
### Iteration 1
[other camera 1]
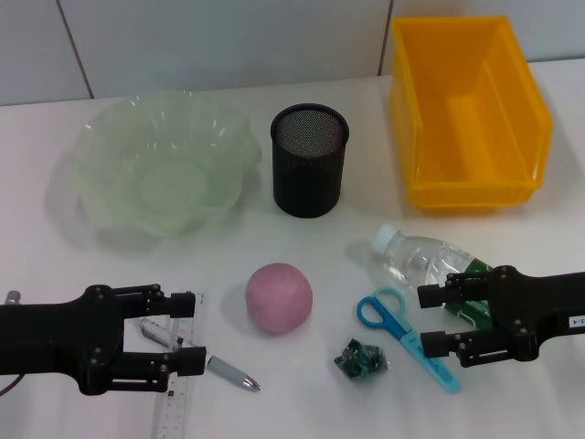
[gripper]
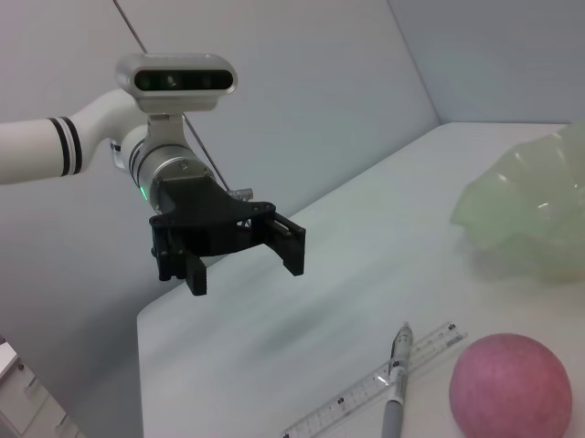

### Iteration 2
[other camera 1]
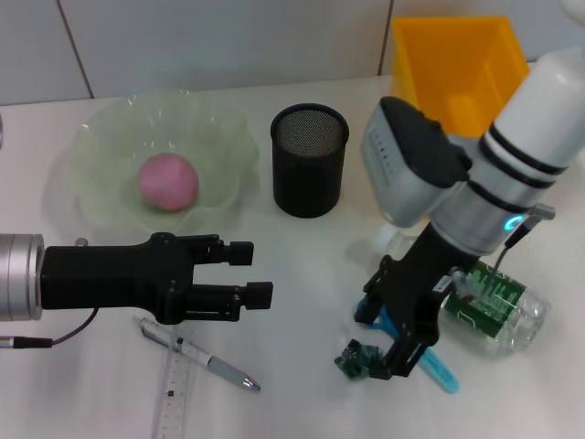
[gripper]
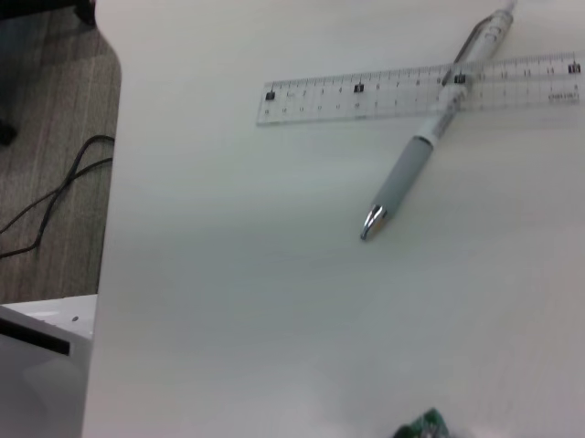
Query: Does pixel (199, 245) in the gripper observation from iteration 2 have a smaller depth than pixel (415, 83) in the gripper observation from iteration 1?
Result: Yes.
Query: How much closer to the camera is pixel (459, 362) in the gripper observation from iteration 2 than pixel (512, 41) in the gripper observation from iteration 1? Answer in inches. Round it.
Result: 18 inches.
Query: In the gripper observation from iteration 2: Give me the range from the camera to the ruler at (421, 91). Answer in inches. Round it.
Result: 11 inches.
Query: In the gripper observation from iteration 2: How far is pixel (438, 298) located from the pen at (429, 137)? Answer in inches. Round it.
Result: 3 inches.
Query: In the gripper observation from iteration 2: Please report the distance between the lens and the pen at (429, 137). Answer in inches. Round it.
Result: 10 inches.
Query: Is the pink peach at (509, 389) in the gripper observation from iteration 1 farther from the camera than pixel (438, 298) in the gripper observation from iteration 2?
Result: Yes.
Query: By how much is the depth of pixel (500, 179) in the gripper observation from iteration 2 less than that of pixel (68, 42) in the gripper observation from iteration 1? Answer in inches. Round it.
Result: 20 inches.
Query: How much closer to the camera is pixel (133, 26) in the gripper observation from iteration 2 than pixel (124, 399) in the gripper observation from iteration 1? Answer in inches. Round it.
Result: 21 inches.
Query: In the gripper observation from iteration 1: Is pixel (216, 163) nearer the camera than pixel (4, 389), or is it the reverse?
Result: Pixel (216, 163).
